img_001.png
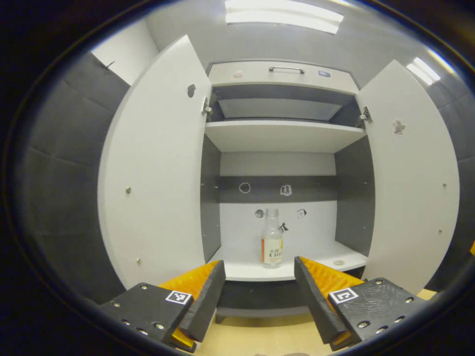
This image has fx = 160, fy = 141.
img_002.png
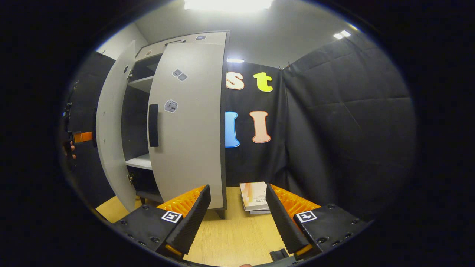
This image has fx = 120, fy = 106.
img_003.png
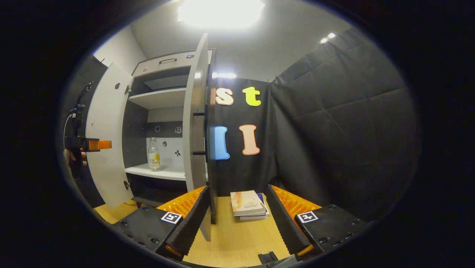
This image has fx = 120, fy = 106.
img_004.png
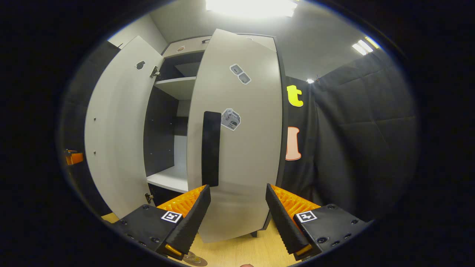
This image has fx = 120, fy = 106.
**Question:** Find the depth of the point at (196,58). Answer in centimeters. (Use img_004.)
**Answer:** 42.3

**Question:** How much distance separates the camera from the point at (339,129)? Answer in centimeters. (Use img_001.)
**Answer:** 37.6

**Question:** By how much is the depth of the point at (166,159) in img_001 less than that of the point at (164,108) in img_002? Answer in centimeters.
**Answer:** 11.5

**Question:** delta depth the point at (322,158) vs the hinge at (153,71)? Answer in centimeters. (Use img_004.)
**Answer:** 49.7

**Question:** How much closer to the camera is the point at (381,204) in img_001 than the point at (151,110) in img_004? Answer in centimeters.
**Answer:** 12.5

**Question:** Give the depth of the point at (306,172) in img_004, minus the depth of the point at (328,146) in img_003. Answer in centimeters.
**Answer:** 35.5

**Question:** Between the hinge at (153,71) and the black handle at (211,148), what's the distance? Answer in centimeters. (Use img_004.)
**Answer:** 45.0

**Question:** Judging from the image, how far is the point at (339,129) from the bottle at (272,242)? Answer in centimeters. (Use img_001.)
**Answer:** 42.9

